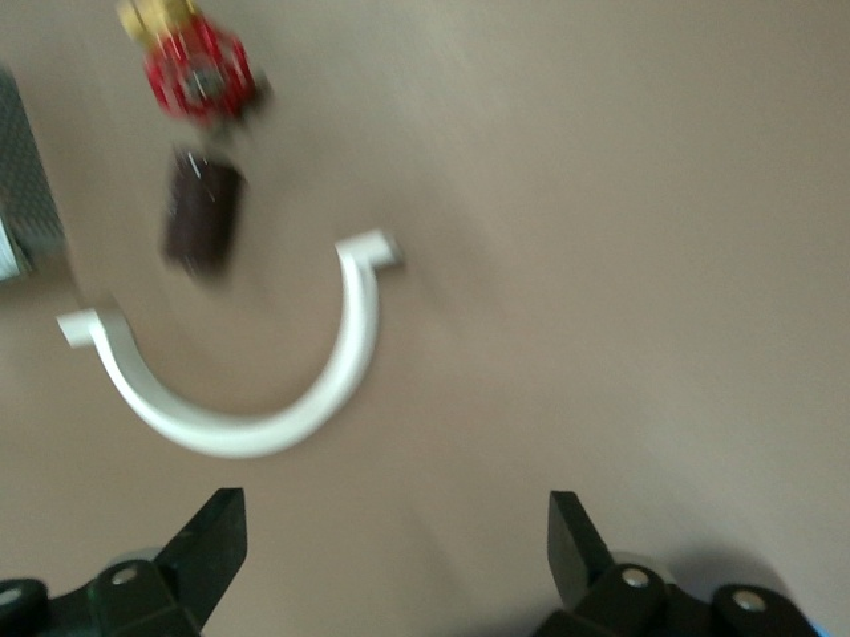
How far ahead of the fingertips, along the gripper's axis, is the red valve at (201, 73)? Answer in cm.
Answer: 10.2 cm
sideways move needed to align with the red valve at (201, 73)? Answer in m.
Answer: Left: 0.102 m
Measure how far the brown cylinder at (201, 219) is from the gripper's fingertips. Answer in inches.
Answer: 7.8 in
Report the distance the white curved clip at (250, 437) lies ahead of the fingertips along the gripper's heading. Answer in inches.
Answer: 4.6 in
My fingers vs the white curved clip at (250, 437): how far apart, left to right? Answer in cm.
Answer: Left: 8.8 cm
